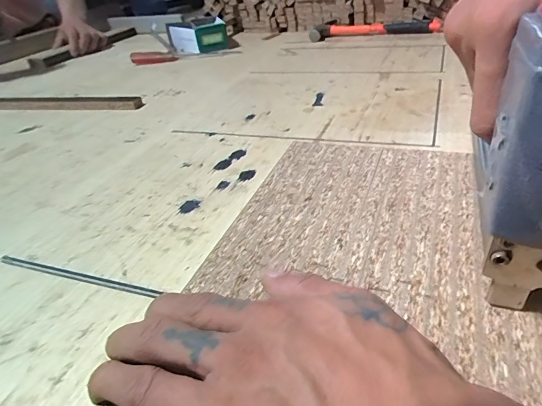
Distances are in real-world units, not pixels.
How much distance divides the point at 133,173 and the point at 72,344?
0.20 metres

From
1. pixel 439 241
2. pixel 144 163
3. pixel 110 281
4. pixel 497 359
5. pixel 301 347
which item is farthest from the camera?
pixel 144 163

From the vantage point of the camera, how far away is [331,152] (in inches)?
13.43

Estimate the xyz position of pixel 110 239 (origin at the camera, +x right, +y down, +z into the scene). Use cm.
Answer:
(-12.7, 2.9, 30.9)

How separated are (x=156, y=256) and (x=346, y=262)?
5.60 inches

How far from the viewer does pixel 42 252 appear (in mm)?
307

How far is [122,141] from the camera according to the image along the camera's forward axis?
46.6cm

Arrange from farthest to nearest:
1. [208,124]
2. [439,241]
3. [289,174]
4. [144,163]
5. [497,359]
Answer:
[208,124]
[144,163]
[289,174]
[439,241]
[497,359]

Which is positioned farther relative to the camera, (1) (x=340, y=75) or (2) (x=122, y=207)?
(1) (x=340, y=75)

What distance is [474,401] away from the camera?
11.0cm

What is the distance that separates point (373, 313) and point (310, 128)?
314mm

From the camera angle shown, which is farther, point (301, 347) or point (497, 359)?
point (497, 359)

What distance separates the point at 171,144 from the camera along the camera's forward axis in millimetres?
447

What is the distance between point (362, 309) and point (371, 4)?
32.52 inches

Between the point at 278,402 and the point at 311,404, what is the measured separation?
0.038 ft

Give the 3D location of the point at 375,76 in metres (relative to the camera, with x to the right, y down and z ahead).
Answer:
(0.157, -0.189, 0.558)

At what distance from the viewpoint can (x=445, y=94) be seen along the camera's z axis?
476 millimetres

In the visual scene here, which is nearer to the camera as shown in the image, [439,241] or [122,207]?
[439,241]

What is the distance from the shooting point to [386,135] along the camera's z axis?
400mm

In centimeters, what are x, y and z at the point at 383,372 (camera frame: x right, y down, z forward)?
(3.8, 5.7, 12.6)

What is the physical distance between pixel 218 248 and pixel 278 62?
542 mm

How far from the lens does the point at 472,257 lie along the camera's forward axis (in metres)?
0.21

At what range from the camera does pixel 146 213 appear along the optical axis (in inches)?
13.20
